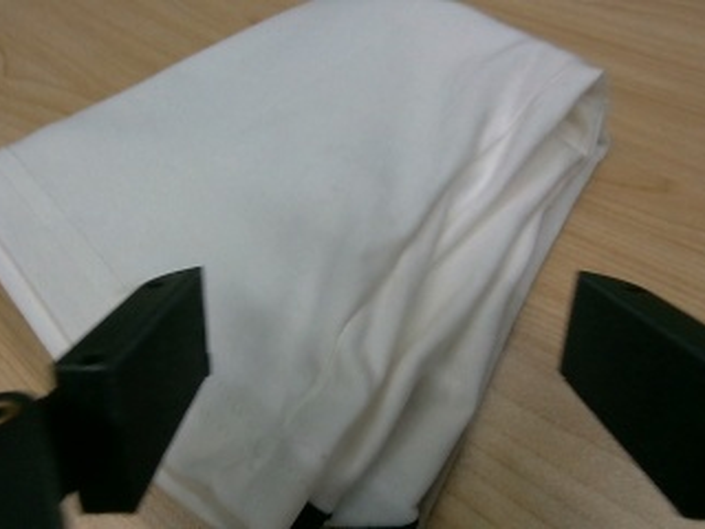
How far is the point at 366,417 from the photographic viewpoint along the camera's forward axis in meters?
0.11

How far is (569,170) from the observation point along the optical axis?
16.2cm

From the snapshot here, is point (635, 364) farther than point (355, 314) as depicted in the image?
No

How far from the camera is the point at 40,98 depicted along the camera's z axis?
224 millimetres

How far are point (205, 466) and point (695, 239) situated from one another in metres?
0.17

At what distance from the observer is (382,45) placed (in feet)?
0.59

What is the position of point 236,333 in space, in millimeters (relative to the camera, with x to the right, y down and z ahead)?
(-29, 18, 121)

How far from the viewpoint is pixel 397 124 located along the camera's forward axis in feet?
0.52

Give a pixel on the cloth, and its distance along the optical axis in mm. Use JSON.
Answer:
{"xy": [316, 221], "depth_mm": 138}

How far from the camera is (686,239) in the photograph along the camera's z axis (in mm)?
161

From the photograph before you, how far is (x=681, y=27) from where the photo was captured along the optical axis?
0.764 feet

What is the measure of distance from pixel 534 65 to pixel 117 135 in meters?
0.14

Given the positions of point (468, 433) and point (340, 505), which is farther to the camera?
point (468, 433)

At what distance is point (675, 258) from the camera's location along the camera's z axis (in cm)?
15.7

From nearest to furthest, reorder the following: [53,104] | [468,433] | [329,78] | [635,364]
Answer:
1. [635,364]
2. [468,433]
3. [329,78]
4. [53,104]

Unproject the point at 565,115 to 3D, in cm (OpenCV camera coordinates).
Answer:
(6.7, -4.7, 15.1)

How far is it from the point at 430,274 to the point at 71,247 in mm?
103

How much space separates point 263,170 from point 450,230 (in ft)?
0.20
